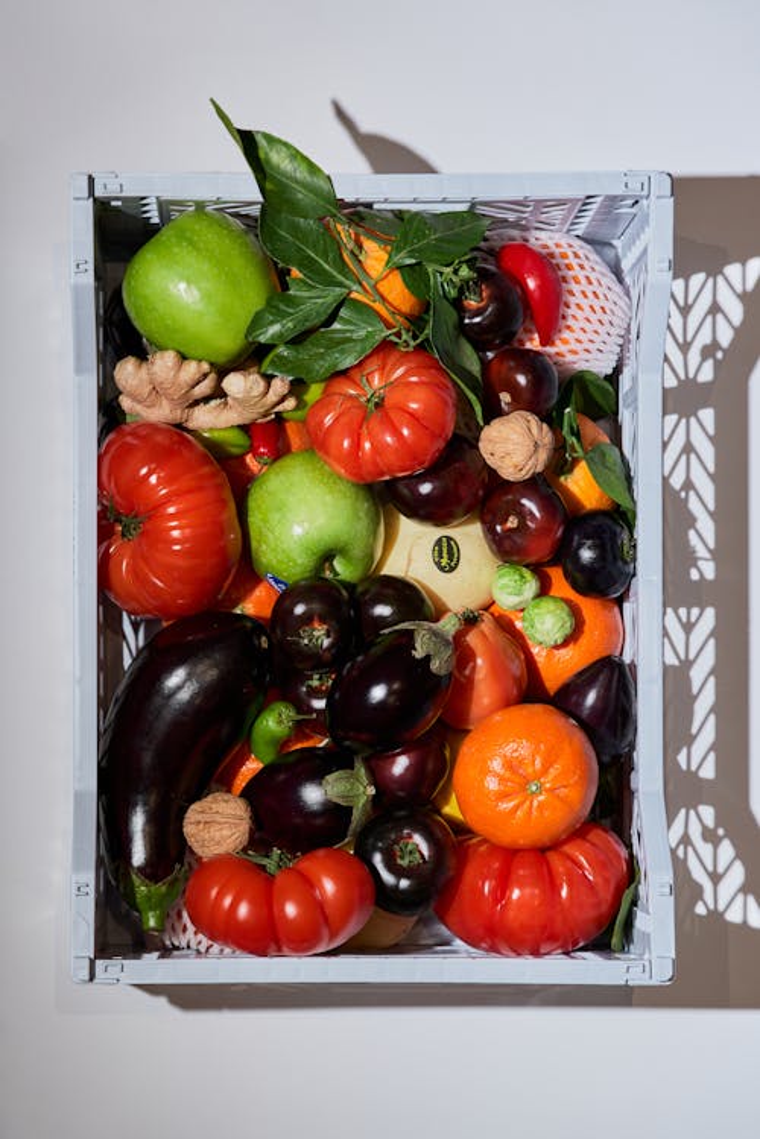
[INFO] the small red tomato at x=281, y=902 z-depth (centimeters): 93.0
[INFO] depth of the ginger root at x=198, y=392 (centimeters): 97.2
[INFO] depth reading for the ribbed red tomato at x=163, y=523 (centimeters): 95.6
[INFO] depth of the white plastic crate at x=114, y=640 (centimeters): 103.5
